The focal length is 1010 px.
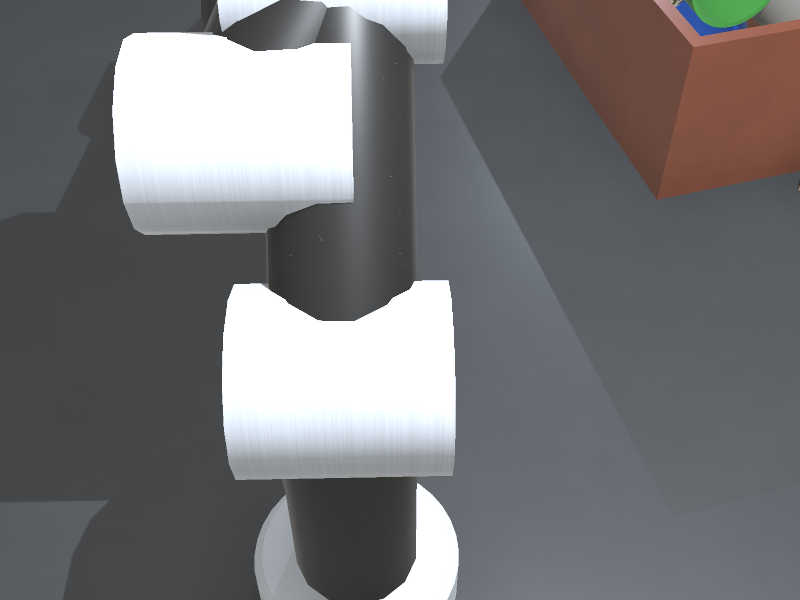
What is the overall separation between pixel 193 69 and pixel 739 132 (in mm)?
435

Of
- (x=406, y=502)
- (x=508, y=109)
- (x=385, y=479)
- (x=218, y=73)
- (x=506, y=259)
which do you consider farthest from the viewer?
(x=508, y=109)

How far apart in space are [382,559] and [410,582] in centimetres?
3.8

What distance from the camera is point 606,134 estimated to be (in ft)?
2.411

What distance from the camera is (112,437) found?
55.7 cm

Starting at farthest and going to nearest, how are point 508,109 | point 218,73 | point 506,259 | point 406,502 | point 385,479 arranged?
point 508,109 → point 506,259 → point 406,502 → point 385,479 → point 218,73

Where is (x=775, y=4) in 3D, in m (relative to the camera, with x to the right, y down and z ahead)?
(0.258, -0.203, 0.696)

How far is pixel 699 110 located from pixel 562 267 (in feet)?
0.427

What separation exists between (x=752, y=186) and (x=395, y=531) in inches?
15.99

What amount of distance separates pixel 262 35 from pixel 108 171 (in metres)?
0.397

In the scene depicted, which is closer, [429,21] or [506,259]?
[429,21]

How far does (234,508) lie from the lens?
0.526 m

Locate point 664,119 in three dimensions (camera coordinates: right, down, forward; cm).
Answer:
(17.0, -11.6, 65.2)

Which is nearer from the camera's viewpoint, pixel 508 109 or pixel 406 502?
pixel 406 502

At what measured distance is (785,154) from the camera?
2.262ft

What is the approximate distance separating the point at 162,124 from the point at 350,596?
0.226 metres

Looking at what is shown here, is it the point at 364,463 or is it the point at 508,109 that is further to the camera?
the point at 508,109

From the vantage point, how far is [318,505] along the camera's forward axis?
15.54 inches

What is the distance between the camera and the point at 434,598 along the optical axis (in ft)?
1.490

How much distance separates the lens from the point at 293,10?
13.62 inches

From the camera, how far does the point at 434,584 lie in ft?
1.505

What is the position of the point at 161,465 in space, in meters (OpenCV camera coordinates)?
(-0.128, 0.089, 0.544)

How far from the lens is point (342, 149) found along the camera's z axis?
33.8 cm
